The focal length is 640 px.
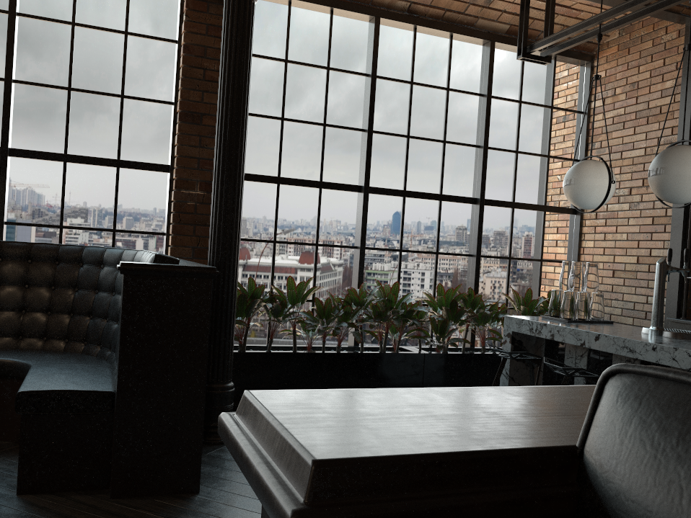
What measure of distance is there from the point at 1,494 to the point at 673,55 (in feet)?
20.0

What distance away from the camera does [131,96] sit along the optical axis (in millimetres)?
5120

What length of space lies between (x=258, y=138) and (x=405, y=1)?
184cm

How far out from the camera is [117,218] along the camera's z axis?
16.8ft

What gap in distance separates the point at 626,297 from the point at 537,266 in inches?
36.0

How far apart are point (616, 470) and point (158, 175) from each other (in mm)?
5231

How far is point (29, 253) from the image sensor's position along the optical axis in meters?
4.37

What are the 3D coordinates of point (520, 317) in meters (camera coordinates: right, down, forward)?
(1.23, 0.41, 4.52)

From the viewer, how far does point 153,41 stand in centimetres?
518

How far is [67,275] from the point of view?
4.34 metres

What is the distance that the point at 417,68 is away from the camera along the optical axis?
6.04 metres

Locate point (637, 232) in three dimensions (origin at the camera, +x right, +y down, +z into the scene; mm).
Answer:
(2732, -250, 6013)

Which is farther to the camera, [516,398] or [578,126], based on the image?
[578,126]

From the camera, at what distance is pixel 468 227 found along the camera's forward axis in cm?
629

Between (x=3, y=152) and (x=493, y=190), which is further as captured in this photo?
(x=493, y=190)

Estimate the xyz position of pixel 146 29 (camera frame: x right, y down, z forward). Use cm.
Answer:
(-161, -185, 515)

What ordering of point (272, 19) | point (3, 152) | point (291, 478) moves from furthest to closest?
point (272, 19), point (3, 152), point (291, 478)

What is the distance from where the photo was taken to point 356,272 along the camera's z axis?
5.84m

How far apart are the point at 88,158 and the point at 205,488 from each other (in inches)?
115

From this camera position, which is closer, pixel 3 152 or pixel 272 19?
pixel 3 152

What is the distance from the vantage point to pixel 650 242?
5853 mm

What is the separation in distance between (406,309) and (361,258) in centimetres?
66

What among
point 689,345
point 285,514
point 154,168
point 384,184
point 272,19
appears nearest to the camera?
point 285,514
